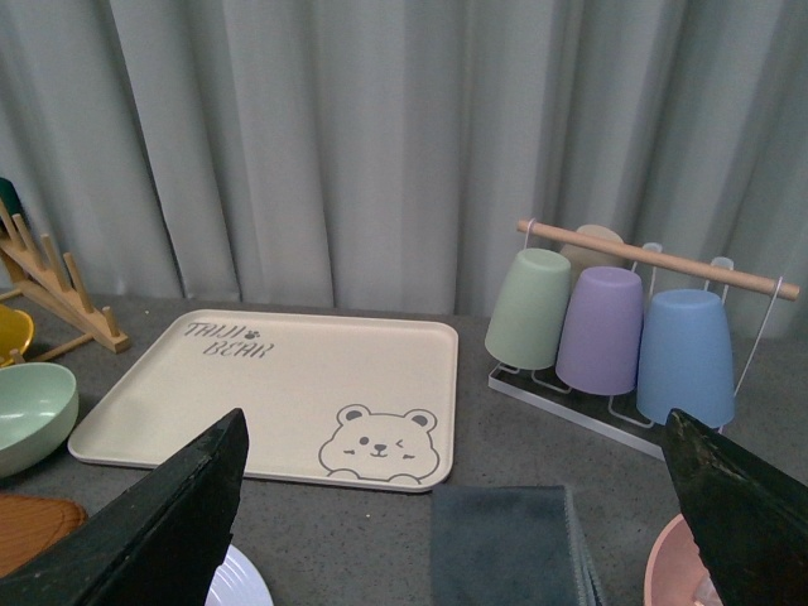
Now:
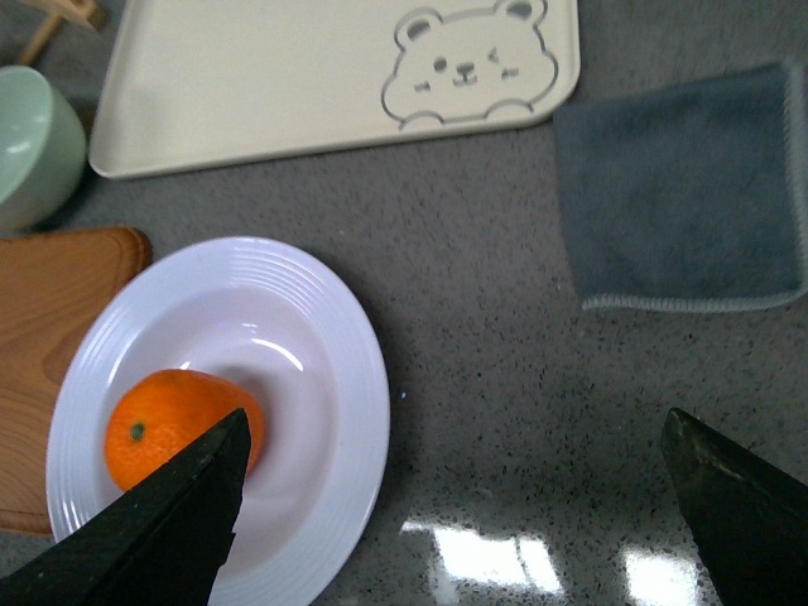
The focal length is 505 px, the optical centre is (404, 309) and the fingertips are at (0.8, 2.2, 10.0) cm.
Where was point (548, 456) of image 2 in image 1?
out of view
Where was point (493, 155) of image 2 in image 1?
[389, 508]
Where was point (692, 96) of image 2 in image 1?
[516, 495]
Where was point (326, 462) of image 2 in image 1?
out of view
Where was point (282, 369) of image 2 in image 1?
out of view
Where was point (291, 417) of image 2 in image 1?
out of view
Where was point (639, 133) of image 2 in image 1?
[485, 512]
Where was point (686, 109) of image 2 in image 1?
[513, 502]
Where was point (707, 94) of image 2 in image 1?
[525, 495]
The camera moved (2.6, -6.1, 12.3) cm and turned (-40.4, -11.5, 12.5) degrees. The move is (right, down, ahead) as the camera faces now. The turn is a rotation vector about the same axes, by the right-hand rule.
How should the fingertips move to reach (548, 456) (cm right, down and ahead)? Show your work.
Same point in image 1: out of view, so can't triangulate
Estimated depth ≈ 24.5 cm
Right of the camera = (x − centre x) × depth ÷ focal length = (548 − 404) × 24.5 ÷ 505 = 7.0 cm
Down from the camera = (y − centre y) × depth ÷ focal length = (456 − 309) × 24.5 ÷ 505 = 7.1 cm
From the fingertips = (right, down, depth) − fingertips = (7.0, 7.1, 24.5) − (0.8, 2.2, 10.0) = (6.2, 4.9, 14.5) cm
Between the fingers? no
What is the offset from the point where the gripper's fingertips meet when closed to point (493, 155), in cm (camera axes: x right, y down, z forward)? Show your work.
Same point in image 1: (389, 508)
Lens distortion: small, but the parallax is too slight for a reliable depth
Estimated depth ≈ 30.2 cm
Right of the camera = (x − centre x) × depth ÷ focal length = (493 − 404) × 30.2 ÷ 505 = 5.3 cm
Down from the camera = (y − centre y) × depth ÷ focal length = (155 − 309) × 30.2 ÷ 505 = -9.2 cm
From the fingertips = (right, down, depth) − fingertips = (5.3, -9.2, 30.2) − (0.8, 2.2, 10.0) = (4.5, -11.4, 20.2) cm
Between the fingers? no
